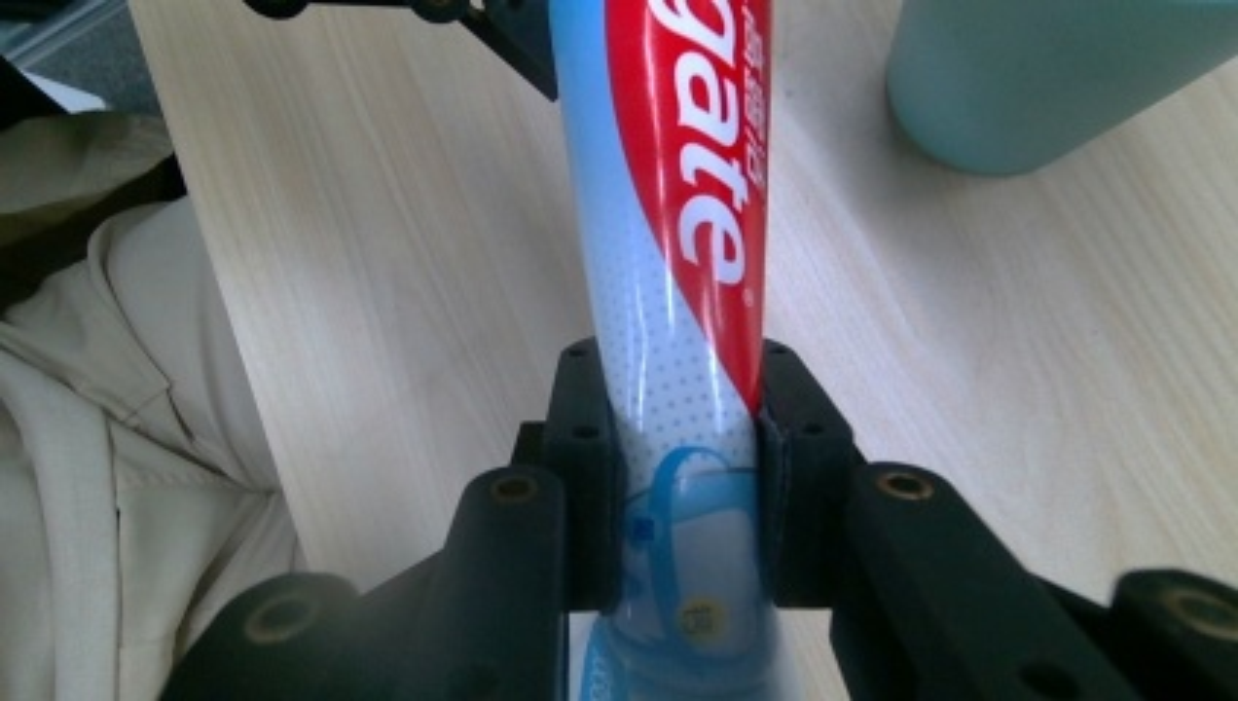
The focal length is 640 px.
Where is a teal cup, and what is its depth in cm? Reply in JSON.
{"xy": [1020, 74], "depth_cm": 15.4}
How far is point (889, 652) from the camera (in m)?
0.060
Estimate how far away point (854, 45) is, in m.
0.226
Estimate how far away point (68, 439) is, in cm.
30.5
